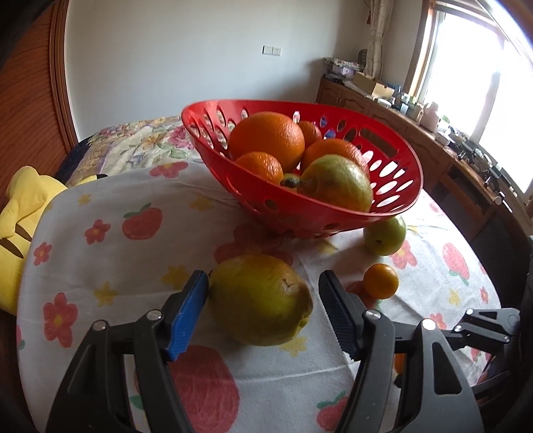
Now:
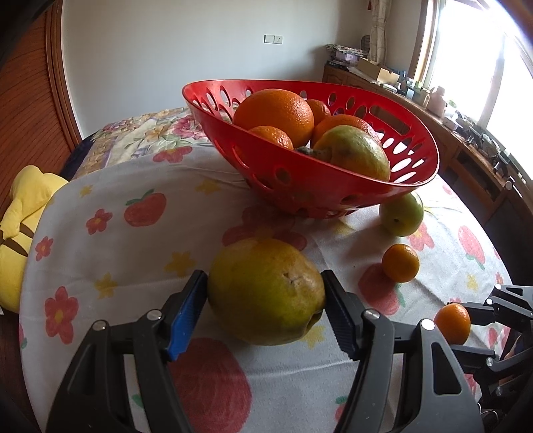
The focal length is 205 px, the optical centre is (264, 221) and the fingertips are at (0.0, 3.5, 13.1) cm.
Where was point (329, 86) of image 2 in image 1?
[321, 108]
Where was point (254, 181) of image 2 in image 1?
[245, 205]
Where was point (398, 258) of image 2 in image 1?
[378, 276]
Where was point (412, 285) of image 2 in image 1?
[392, 301]
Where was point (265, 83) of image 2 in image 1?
[260, 104]
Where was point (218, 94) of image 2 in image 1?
[214, 114]
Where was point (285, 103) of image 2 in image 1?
[277, 128]
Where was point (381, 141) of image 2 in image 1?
[368, 165]
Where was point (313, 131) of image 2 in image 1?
[303, 154]
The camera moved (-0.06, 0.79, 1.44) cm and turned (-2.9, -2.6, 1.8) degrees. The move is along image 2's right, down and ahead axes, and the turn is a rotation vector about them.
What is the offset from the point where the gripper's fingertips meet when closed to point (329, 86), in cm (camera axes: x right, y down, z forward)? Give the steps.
In image 1: (321, 108)
Lens distortion: too large to triangulate
Estimated depth ~ 23.5 cm
Right of the camera ~ 9.2 cm
Down from the camera ~ -19.1 cm
From the fingertips = (right, down, depth) - fingertips = (9.2, -19.1, 23.5) - (0.0, 3.5, 13.1) = (9.2, -22.6, 10.4) cm
Would the fingertips close on that exact spot? no
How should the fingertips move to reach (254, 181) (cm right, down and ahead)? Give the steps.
In image 1: (245, 205)
Lens distortion: small
Without the rotation = (245, 205) rotated by (2.9, 2.6, -1.8) degrees = (254, 195)
Disparity in y = 195 - 181 = 14 px
Pixels from centre = 195 - 221 = -26 px
Depth = (focal length * move down - pixels from centre * move ahead) / disparity = (205 * 0.79 - (-26) * 1.44) / 14 = (161.95 - (-37.44)) / 14 = 199.39 / 14 = 14.2 cm
Right of the camera = (x - centre x) * depth / focal length = (254 - 264) * 14.2 / 205 = -0.7 cm
Down from the camera = (y - centre y) * depth / focal length = (181 - 221) * 14.2 / 205 = -2.8 cm
From the fingertips = (right, down, depth) - fingertips = (-0.7, -2.8, 14.2) - (0.0, 3.5, 13.1) = (-0.7, -6.3, 1.1) cm
Would the fingertips close on that exact spot? no
